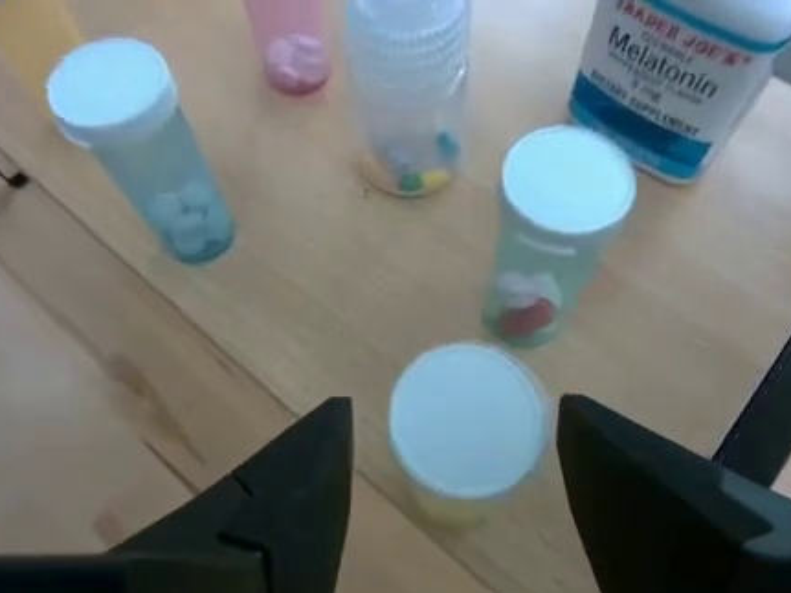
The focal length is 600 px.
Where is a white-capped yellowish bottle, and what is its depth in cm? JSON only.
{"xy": [465, 434], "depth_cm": 9.8}
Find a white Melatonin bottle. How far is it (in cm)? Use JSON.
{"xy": [685, 78], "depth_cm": 15.6}
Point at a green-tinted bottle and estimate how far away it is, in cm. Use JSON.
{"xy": [555, 235], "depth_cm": 11.4}
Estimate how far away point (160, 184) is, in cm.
14.9
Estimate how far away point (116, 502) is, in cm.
29.6
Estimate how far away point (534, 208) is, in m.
0.115
